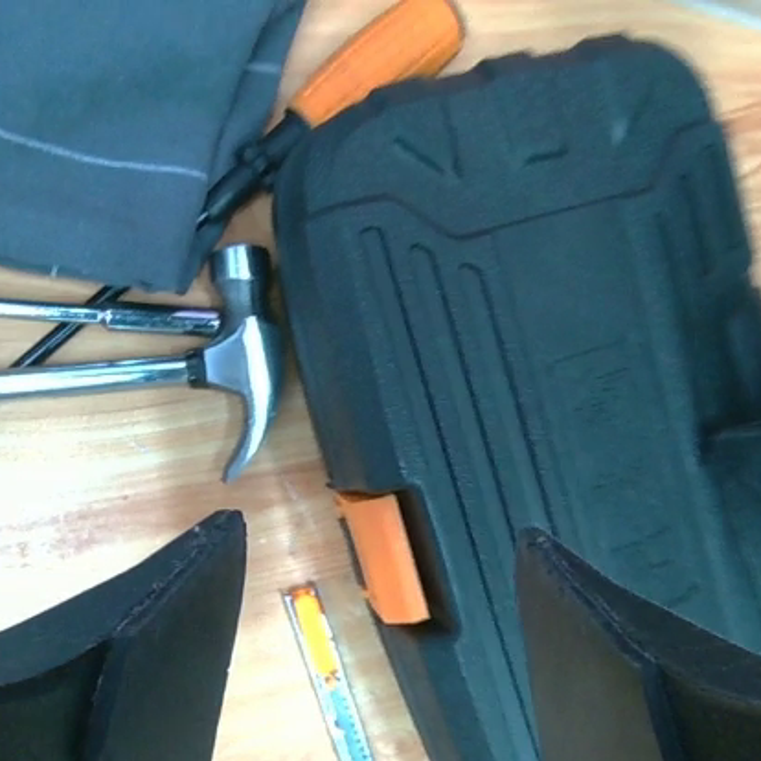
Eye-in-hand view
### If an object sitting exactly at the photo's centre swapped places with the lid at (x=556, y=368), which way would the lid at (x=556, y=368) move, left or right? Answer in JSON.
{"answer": "left"}

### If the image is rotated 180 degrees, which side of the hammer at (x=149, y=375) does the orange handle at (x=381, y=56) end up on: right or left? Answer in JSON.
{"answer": "left"}

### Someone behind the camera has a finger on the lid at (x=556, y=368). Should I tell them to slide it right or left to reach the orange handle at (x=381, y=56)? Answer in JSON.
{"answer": "left"}

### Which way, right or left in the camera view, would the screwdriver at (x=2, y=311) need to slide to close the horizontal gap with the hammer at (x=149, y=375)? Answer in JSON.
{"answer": "right"}

